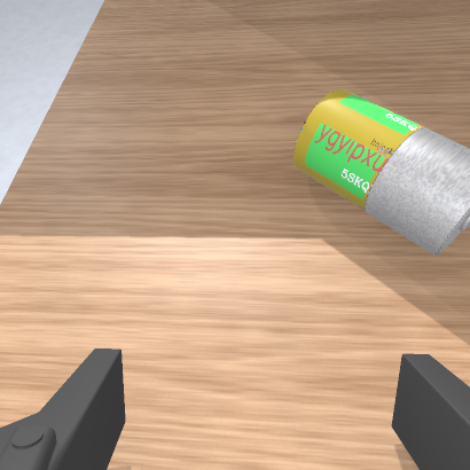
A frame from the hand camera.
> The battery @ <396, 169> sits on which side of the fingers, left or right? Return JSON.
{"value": "right"}
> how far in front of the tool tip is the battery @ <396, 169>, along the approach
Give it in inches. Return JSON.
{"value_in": 1.4}
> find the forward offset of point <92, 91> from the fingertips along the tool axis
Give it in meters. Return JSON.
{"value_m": 0.134}
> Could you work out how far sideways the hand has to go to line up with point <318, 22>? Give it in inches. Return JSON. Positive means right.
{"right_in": 1.9}
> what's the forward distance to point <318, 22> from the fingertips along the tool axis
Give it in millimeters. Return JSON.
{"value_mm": 174}
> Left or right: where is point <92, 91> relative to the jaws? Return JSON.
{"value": "left"}
